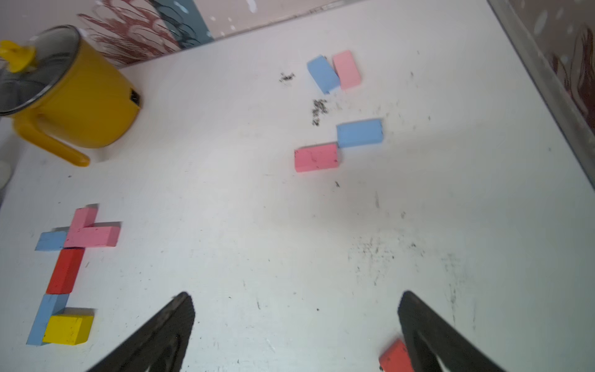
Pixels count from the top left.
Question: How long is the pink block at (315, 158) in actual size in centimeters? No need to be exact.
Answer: 6 cm

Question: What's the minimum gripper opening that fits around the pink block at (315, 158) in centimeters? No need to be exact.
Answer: 3 cm

